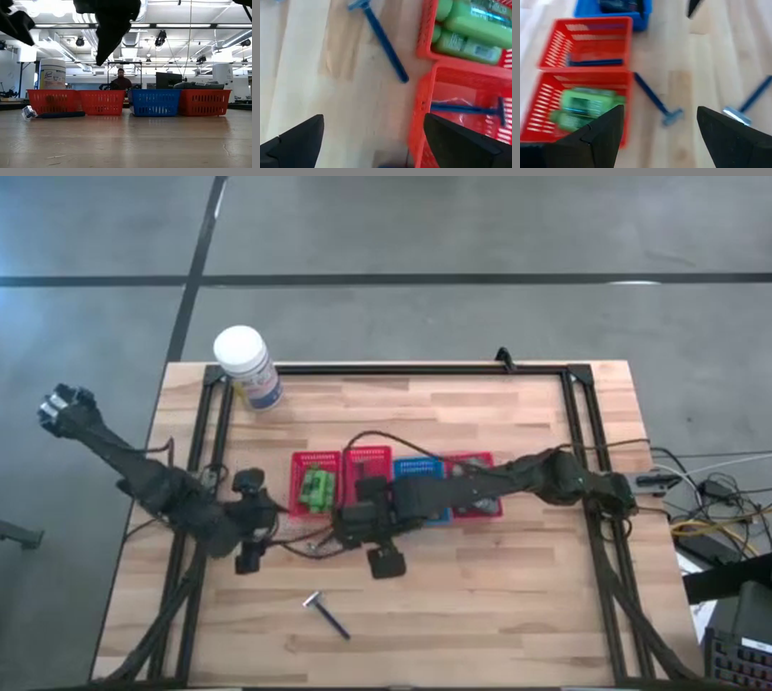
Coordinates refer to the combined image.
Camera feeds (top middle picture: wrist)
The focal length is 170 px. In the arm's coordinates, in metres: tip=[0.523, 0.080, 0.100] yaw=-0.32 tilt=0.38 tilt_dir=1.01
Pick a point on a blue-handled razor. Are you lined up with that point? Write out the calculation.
Blue-handled razor: at (468, 110)
Going straight down, the gripper lands at: (362, 110)
Offset right in the image ≈ 0.142 m
Offset up in the image ≈ -0.002 m
Image right, in the arm's axes = (cos(yaw), sin(yaw)) = (cos(-0.32), sin(-0.32)) = (0.949, -0.315)
Image up, in the arm's axes = (-sin(yaw), cos(yaw)) = (0.315, 0.949)
Move = offset right × image right + offset up × image up = 0.142 × (0.949, -0.315) + (-0.002) × (0.315, 0.949) = (0.134, -0.047) m
New position = tip + move = (0.523, 0.080) + (0.134, -0.047) = (0.657, 0.033) m
Length of the move = √(0.134² + (-0.047)²) = 0.142 m
Lined up (within 0.02 m)? 0.142 ≥ 0.02, so no
